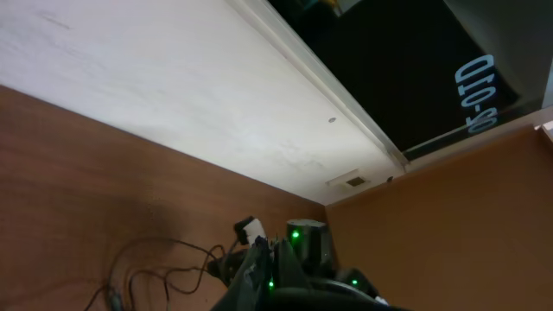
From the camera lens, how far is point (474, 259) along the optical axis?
894 millimetres

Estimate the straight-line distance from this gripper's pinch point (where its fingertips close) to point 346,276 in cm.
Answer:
38.0

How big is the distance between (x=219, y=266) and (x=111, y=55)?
1.311 feet

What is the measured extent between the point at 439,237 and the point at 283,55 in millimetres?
865

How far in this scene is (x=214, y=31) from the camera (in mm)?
434

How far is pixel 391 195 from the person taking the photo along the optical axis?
1.117 metres

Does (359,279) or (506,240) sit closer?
(359,279)

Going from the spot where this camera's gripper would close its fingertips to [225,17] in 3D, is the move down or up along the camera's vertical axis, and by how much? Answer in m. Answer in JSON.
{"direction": "up", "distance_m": 0.240}

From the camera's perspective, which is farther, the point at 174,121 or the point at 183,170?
the point at 183,170

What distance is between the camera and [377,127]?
83.7 cm

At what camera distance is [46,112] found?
0.486m

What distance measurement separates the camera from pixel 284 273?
0.070 metres

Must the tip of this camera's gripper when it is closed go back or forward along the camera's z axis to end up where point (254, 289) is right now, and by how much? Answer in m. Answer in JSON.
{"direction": "back", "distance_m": 0.033}

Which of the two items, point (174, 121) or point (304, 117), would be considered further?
point (304, 117)

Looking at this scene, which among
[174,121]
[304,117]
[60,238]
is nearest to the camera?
[60,238]

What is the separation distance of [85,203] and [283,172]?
552 mm

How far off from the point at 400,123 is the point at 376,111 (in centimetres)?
12.5

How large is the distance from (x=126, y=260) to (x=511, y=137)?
118.5 cm

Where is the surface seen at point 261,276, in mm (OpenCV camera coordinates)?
(-4, 29, 68)

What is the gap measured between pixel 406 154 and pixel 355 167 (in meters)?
0.259

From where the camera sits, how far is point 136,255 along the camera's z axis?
0.507 metres

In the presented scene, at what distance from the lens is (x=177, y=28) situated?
419 mm

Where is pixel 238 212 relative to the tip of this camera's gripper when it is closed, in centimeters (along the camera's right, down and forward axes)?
(-10.6, 12.4, 68.5)

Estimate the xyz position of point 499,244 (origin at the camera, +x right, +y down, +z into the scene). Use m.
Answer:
(0.698, 0.279, 0.871)

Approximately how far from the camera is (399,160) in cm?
105.7

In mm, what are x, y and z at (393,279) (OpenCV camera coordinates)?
(422, 448, 1011)

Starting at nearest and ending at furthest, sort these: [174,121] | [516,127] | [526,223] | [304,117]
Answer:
[174,121] < [304,117] < [526,223] < [516,127]
